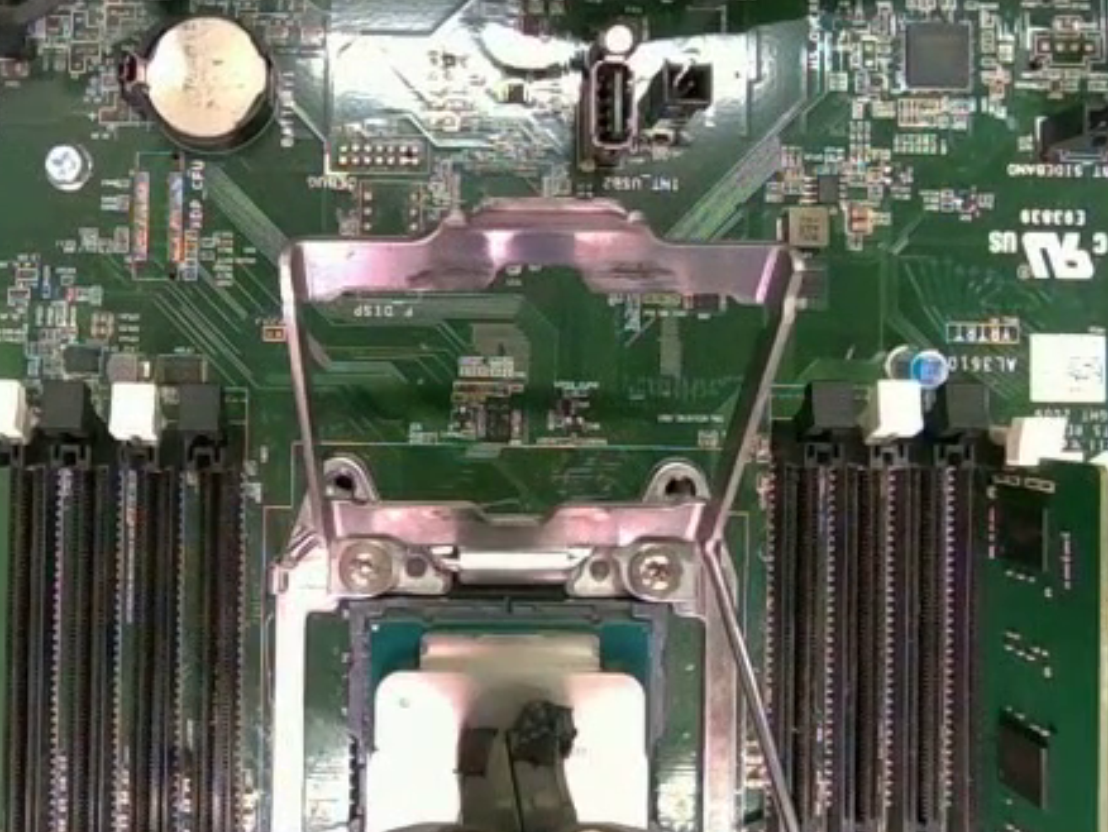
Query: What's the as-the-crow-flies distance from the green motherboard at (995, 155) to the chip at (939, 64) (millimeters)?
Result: My estimate is 18 millimeters.
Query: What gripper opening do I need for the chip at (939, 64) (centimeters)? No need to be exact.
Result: I'd say 1 centimeter.
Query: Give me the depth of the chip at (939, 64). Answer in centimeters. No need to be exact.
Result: 17 centimeters, roughly.
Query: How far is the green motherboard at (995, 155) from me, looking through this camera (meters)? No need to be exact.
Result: Approximately 0.17 meters.
